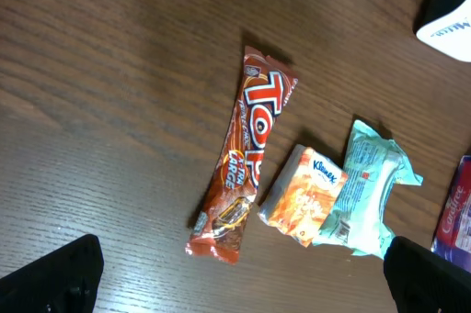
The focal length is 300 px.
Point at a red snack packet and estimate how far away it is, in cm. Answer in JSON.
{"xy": [269, 83], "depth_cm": 22.6}
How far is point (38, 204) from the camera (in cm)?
22.1
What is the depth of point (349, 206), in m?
0.260
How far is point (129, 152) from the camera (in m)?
0.234
